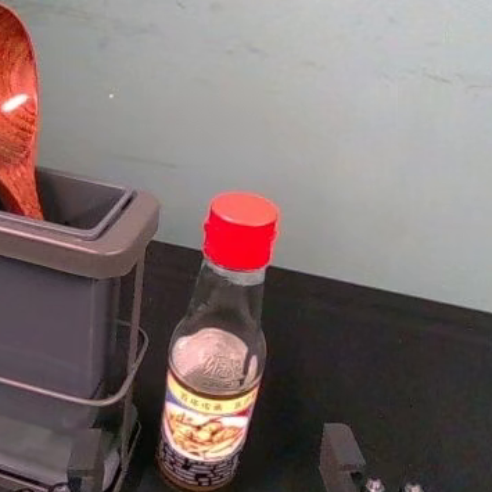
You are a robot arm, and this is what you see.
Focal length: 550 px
- How wide is the red cap where the fingers would close on it, in mm? No need to be exact.
- 29 millimetres
- What's the distance to the red cap from the camera position, in mm? No need to be exact.
- 217 millimetres
- Find the distance between the red cap at <241, 221> and the bottle at <218, 345>. [mm] No need to be exact.
- 62 millimetres
